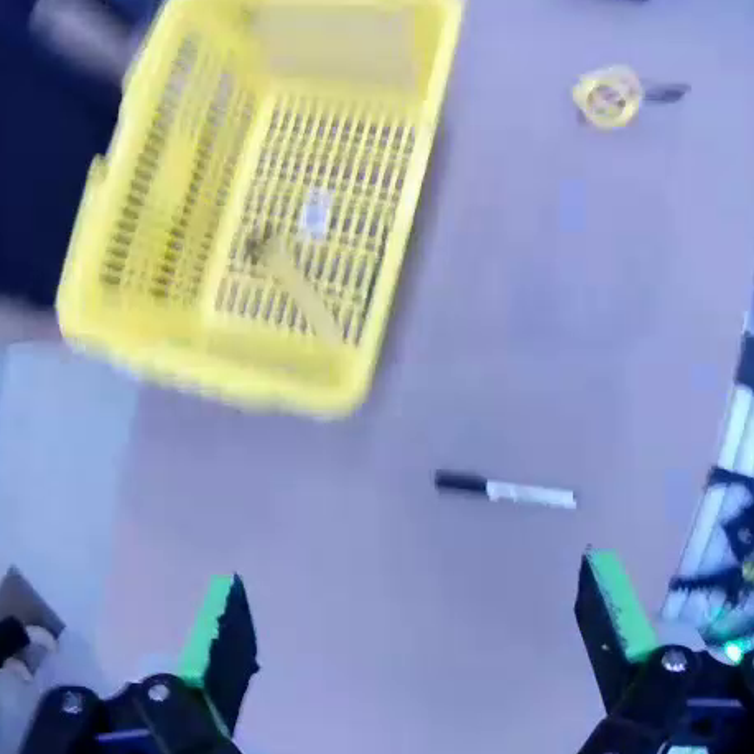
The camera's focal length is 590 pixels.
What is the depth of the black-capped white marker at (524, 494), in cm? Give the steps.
True size ≈ 14.1 cm
Edge pixels: (435, 479), (575, 503)
Size in the image = sqrt((575 - 435)^2 + (503 - 479)^2) = 142 px
Distance from the camera = focal length * true size / size in the image = 590 * 14.1 / 142 = 58.6 cm
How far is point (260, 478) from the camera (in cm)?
60.6
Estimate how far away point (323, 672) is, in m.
0.604
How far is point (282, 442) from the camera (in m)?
0.601
